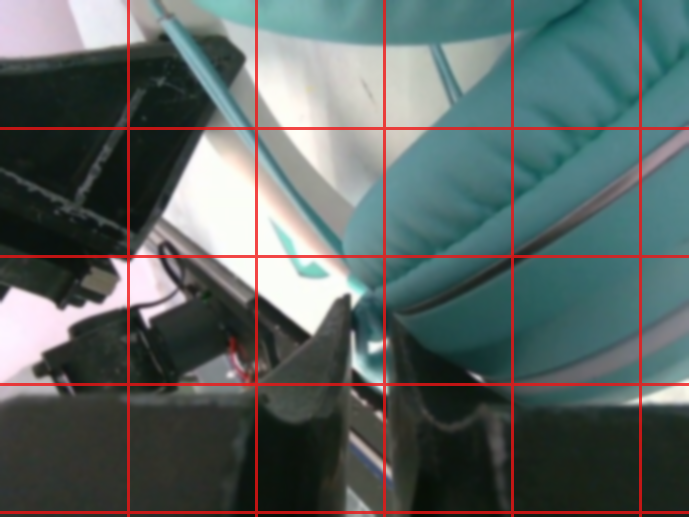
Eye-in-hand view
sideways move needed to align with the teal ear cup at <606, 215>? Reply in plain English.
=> For the fingers to line up with the teal ear cup at <606, 215>, the hand should shift 1.6 inches right.
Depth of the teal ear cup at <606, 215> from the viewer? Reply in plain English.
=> Along the camera's viewing axis, the teal ear cup at <606, 215> is 3.0 inches out.
